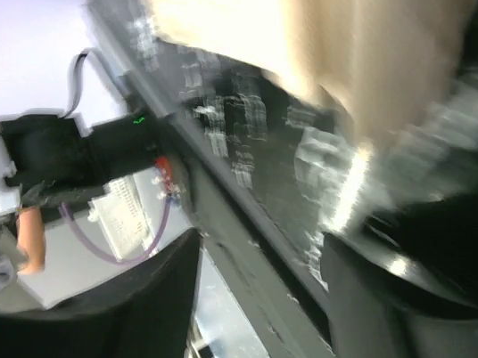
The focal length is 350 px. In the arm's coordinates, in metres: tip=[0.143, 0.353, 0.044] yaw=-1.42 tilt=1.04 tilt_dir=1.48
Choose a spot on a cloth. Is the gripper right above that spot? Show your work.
Cloth: at (368, 44)
Where the gripper would land: (322, 210)
Offset right in the image: about 0.026 m
Offset up in the image: about 0.082 m
Image right, in the arm's axes = (cos(yaw), sin(yaw)) = (cos(-1.42), sin(-1.42)) = (0.150, -0.989)
Image up, in the arm's axes = (-sin(yaw), cos(yaw)) = (0.989, 0.150)
Move = offset right * image right + offset up * image up = 0.026 * (0.150, -0.989) + 0.082 * (0.989, 0.150) = (0.085, -0.013) m
Target = tip + move = (0.143, 0.353) + (0.085, -0.013) = (0.228, 0.340) m
Distance to move = sqrt(0.085^2 + (-0.013)^2) = 0.086 m
Lined up (within 0.02 m)? 0.086 >= 0.02, so no
